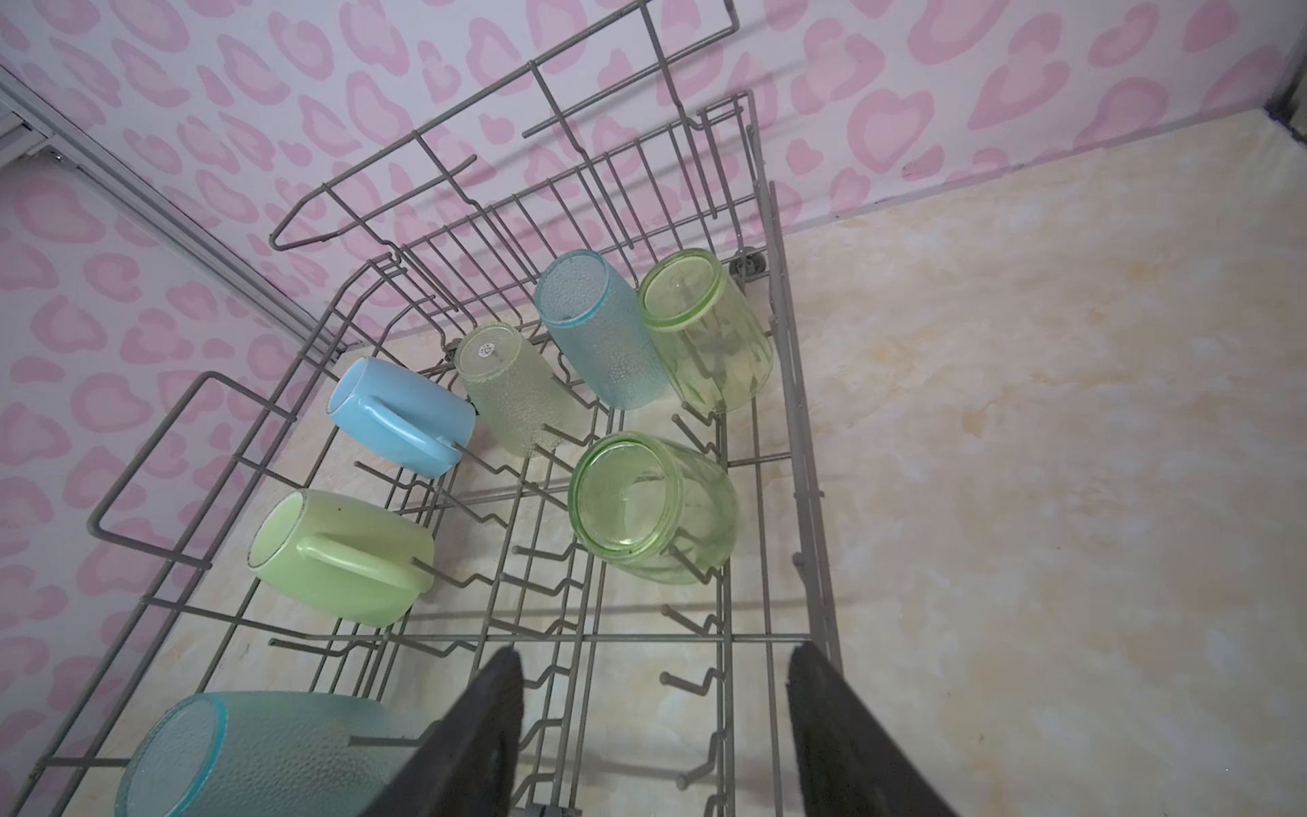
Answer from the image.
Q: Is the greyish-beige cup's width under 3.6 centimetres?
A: No
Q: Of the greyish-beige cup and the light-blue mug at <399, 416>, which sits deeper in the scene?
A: The light-blue mug
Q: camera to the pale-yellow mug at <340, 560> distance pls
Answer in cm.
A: 32.0 centimetres
